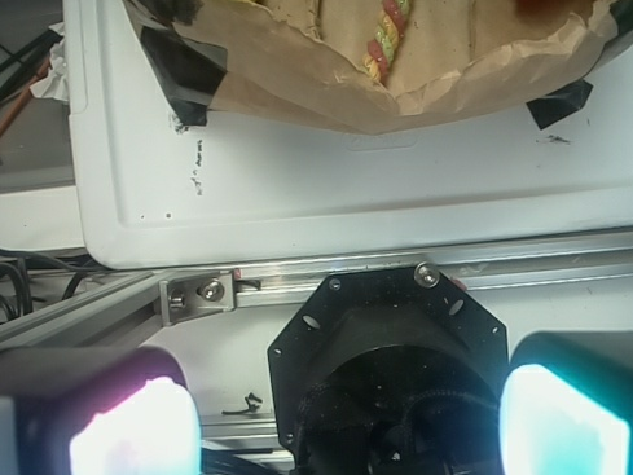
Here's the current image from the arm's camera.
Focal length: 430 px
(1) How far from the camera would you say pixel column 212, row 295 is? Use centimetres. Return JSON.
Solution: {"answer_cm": 28.2}
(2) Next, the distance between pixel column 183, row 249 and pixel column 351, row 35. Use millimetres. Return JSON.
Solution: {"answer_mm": 179}
